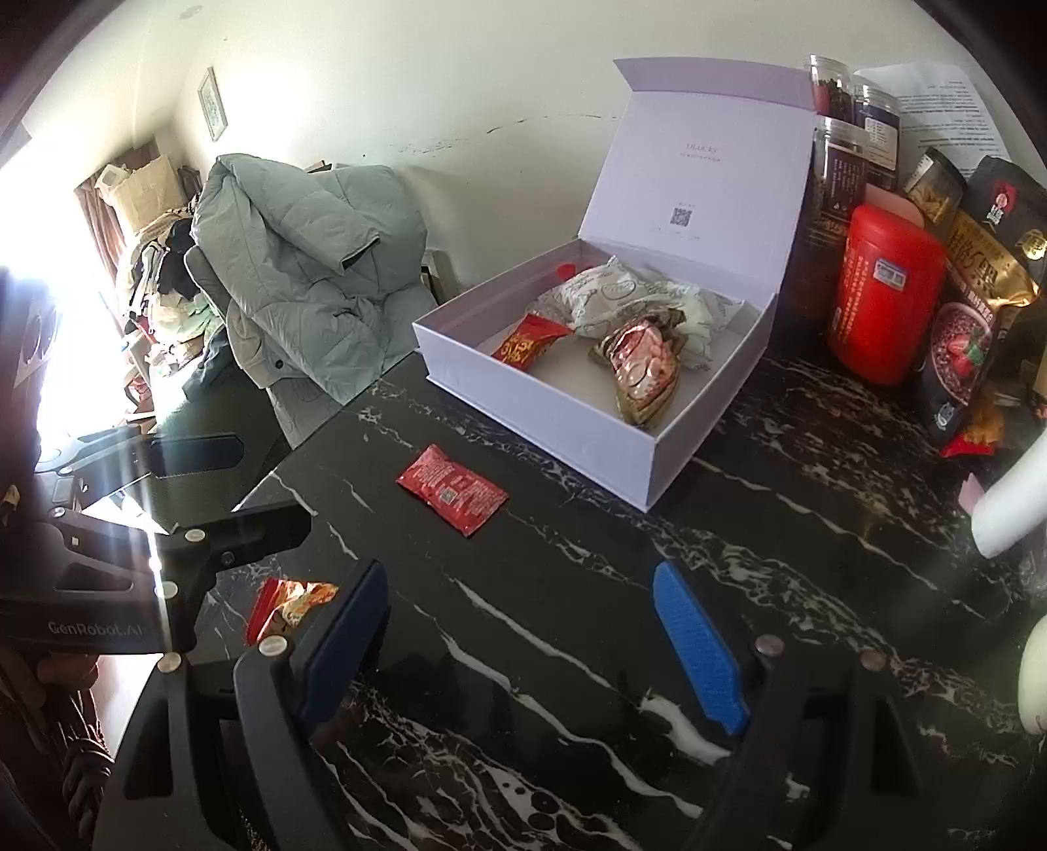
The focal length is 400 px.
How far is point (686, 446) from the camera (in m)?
0.232
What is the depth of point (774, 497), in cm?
22.0
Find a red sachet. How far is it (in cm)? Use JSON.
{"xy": [463, 497], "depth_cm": 25.2}
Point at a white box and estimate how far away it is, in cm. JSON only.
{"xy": [714, 137], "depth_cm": 27.9}
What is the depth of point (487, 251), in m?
0.788
